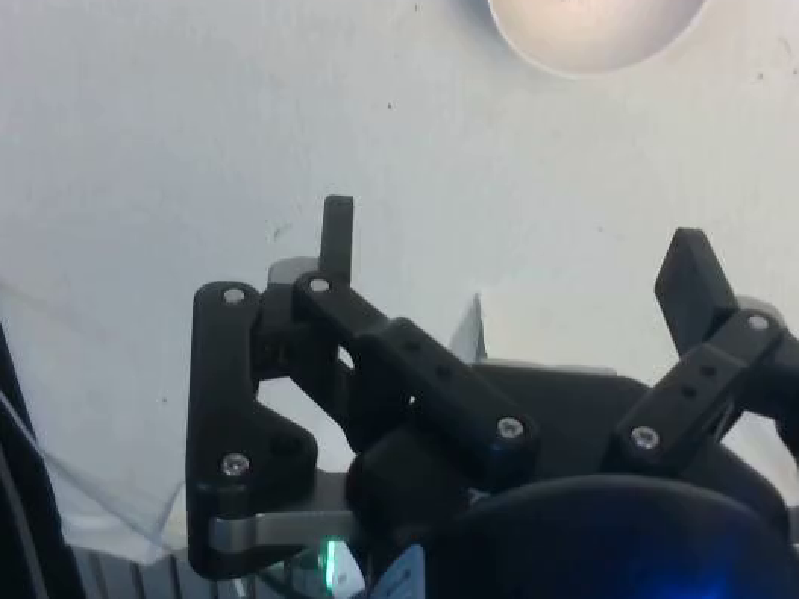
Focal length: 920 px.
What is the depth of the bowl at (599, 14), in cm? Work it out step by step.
True size ≈ 10.2 cm
Edges: (496, 26), (689, 26)
Size in the image = 689 − 496 = 193 px
Depth = focal length × true size / size in the image = 920 × 10.2 / 193 = 48.6 cm
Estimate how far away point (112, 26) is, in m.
0.562
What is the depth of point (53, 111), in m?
0.604
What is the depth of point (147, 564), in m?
0.982
